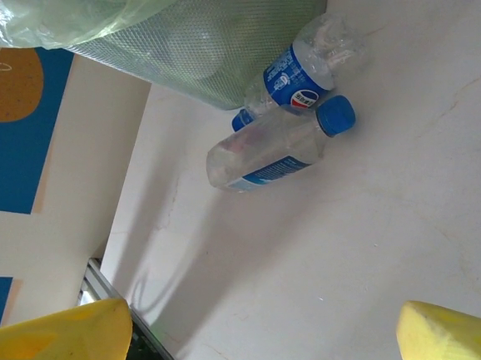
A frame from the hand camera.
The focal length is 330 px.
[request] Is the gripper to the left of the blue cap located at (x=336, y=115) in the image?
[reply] yep
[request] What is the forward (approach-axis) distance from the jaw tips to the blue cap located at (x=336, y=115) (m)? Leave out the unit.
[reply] 0.205
